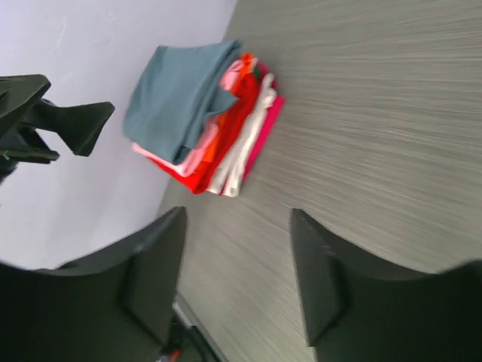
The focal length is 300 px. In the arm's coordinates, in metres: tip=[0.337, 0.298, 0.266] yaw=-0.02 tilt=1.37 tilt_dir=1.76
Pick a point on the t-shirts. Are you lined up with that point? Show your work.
T-shirts: at (203, 121)
Spot straight below the gripper: (405, 264)
Offset right in the picture: about -0.198 m
Offset up in the picture: about 0.213 m
Picture right, in the arm's axes = (cos(yaw), sin(yaw)) = (cos(-0.02), sin(-0.02)) = (1.000, -0.020)
Picture up, in the arm's axes = (-sin(yaw), cos(yaw)) = (0.020, 1.000)
Move = offset right * picture right + offset up * picture up = -0.198 * (1.000, -0.020) + 0.213 * (0.020, 1.000) = (-0.194, 0.217) m
Target = tip + move = (0.337, 0.298) + (-0.194, 0.217) = (0.143, 0.515) m
Distance to move = sqrt((-0.194)^2 + 0.217^2) = 0.291 m
Lined up (within 0.02 m)? 0.291 >= 0.02, so no
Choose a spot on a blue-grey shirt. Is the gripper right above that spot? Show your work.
Blue-grey shirt: at (178, 94)
Spot straight below the gripper: (405, 264)
Offset right in the picture: about -0.251 m
Offset up in the picture: about 0.282 m
Picture right, in the arm's axes = (cos(yaw), sin(yaw)) = (cos(-0.02), sin(-0.02)) = (1.000, -0.020)
Picture up, in the arm's axes = (-sin(yaw), cos(yaw)) = (0.020, 1.000)
Move = offset right * picture right + offset up * picture up = -0.251 * (1.000, -0.020) + 0.282 * (0.020, 1.000) = (-0.245, 0.287) m
Target = tip + move = (0.337, 0.298) + (-0.245, 0.287) = (0.092, 0.585) m
Distance to move = sqrt((-0.245)^2 + 0.287^2) = 0.377 m
Lined up (within 0.02 m)? 0.377 >= 0.02, so no
